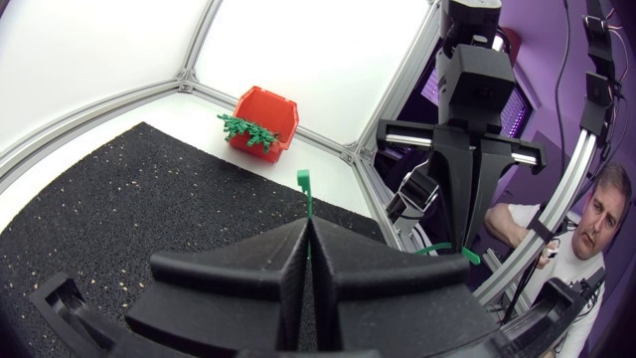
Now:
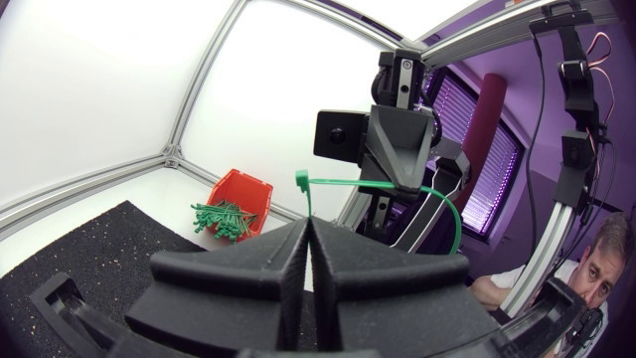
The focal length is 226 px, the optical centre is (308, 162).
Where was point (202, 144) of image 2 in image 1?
[218, 67]
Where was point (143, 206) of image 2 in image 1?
[160, 126]
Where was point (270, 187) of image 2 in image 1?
[293, 104]
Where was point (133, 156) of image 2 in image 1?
[146, 82]
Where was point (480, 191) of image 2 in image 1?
hidden
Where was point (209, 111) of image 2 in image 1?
[225, 33]
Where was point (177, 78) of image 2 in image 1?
[193, 0]
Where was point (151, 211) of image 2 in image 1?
[169, 131]
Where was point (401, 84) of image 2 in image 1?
moved
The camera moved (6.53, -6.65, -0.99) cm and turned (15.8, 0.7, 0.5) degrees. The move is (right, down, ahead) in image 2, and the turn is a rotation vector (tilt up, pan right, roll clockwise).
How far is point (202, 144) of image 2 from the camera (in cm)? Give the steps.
Match in image 1: (218, 67)
Lens distortion: too large to triangulate
Depth ≈ 77.8 cm
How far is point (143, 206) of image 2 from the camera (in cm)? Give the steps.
Match in image 1: (160, 126)
Lens distortion: too large to triangulate
Depth ≈ 44.6 cm
